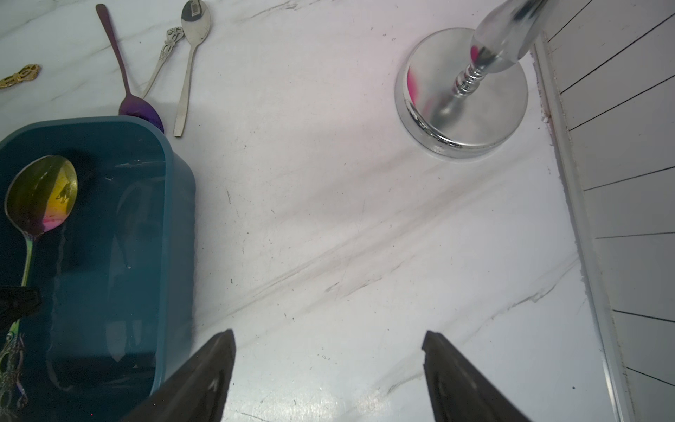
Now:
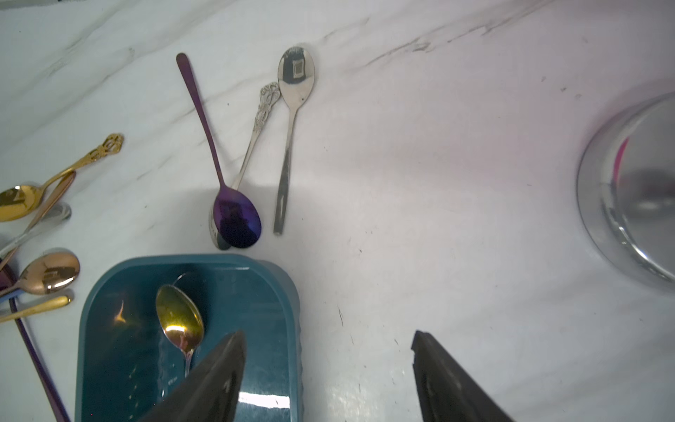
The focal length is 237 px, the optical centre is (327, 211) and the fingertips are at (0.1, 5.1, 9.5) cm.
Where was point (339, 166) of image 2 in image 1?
[230, 86]
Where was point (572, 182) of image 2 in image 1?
[392, 92]
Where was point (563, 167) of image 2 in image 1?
[386, 83]
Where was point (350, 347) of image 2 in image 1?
[236, 220]
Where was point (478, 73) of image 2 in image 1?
[330, 24]
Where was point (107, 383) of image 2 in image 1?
out of view
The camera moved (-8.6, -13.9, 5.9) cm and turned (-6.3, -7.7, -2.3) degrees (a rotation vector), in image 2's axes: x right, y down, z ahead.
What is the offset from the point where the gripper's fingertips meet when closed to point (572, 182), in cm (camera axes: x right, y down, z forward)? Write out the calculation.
Same point in image 1: (392, 92)
Lens distortion: small
Corrected for the turn = (392, 92) rotated by (6.3, 7.7, 2.3) degrees = (440, 54)
Disparity in x = 440 - 572 = -132 px
Pixels from centre = 440 - 327 = 113 px
Depth = (focal length × move right - pixels from centre × move ahead) / disparity = (237 × (-8.6) - 113 × 5.9) / (-132) = (-2038.2 - 666.7) / (-132) = -2704.9 / (-132) = 20.5 cm
Right of the camera ≈ 21.4 cm
Down from the camera ≈ -2.3 cm
From the fingertips = (right, down, depth) - fingertips = (21.4, -2.3, 20.5) - (0.1, 5.1, 9.5) = (21.3, -7.4, 11.0) cm
Between the fingers? no
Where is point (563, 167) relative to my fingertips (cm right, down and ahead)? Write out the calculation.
Same point in image 1: (386, 83)
Lens distortion: small
Corrected for the turn = (386, 83) rotated by (6.3, 7.7, 2.3) degrees = (433, 43)
Disparity in x = 433 - 563 = -130 px
Pixels from centre = 433 - 327 = 106 px
Depth = (focal length × move right - pixels from centre × move ahead) / disparity = (237 × (-8.6) - 106 × 5.9) / (-130) = (-2038.2 - 625.4) / (-130) = -2663.6 / (-130) = 20.5 cm
Right of the camera ≈ 20.5 cm
Down from the camera ≈ -3.5 cm
From the fingertips = (right, down, depth) - fingertips = (20.5, -3.5, 20.5) - (0.1, 5.1, 9.5) = (20.4, -8.6, 11.0) cm
Between the fingers? no
